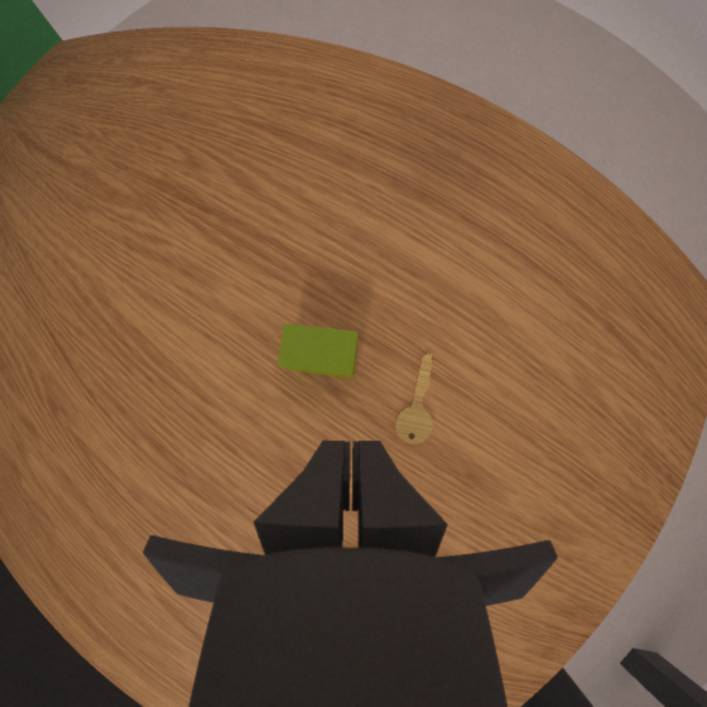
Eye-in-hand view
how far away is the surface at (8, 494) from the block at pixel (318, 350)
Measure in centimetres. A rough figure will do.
Just about 40 centimetres.
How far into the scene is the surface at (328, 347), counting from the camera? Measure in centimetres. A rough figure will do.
Depth: 18 centimetres.
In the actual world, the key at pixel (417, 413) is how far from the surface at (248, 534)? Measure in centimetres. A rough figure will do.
I get 14 centimetres.
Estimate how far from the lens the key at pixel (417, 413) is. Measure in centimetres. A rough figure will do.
Close to 20 centimetres.
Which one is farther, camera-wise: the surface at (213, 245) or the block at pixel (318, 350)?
The surface at (213, 245) is farther.
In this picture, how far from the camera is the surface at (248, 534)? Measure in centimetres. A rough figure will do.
The camera is 20 centimetres from the surface at (248, 534).
